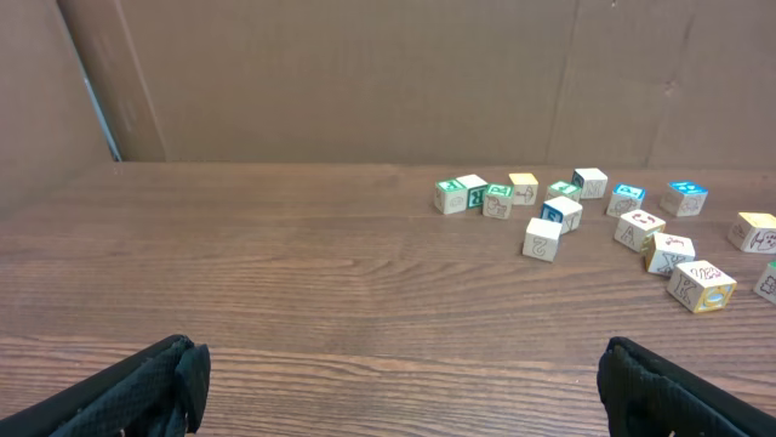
Is the breadth of the white cube near <542, 231> smaller than 74 millimeters? -> yes
Can you tell me which is farther away, the green-faced cube near <497, 206> or the white cube near <542, 231>? -> green-faced cube
